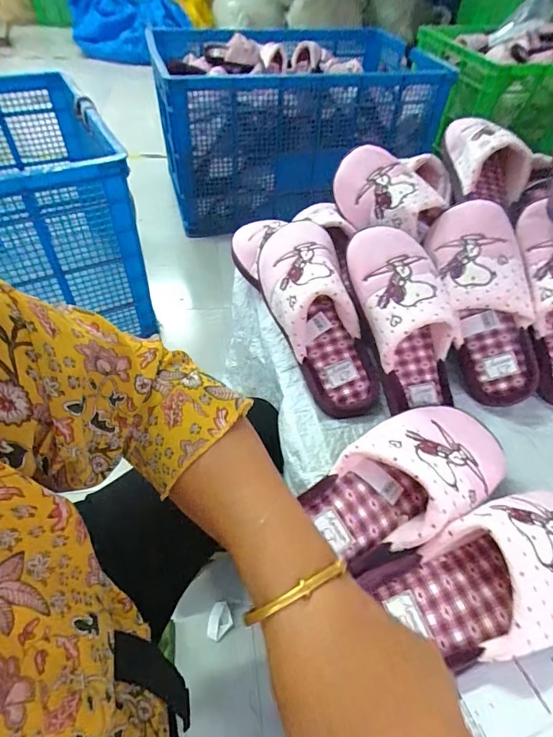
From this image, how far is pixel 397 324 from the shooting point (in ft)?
1.394

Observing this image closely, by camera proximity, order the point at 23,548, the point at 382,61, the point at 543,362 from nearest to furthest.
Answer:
the point at 23,548 → the point at 543,362 → the point at 382,61

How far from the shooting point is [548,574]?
11.92 inches

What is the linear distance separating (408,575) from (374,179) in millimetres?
452

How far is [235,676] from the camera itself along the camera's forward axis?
73.2 cm

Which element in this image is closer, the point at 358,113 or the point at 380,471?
the point at 380,471

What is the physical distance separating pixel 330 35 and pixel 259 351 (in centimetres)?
164.6

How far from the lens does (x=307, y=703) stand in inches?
7.01

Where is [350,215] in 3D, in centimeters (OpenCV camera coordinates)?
(9.9, -20.5, 55.7)

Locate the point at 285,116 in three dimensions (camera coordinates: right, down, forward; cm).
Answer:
(3.2, -87.0, 143.3)

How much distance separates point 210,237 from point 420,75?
2.997ft

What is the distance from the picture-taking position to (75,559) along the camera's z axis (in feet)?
0.760

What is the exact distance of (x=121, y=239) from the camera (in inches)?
38.30

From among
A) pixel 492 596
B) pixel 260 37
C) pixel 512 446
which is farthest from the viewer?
pixel 260 37

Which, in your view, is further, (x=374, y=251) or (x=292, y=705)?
(x=374, y=251)

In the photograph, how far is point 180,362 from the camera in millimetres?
310

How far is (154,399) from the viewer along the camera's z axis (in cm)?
27.9

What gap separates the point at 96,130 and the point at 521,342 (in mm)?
1065

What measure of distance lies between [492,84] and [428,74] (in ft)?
1.351

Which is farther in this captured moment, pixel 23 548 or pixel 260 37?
pixel 260 37

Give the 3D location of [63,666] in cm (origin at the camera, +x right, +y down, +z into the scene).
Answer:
(-10.4, 14.6, 20.4)

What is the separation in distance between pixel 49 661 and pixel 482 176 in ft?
2.220

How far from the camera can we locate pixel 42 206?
834 millimetres
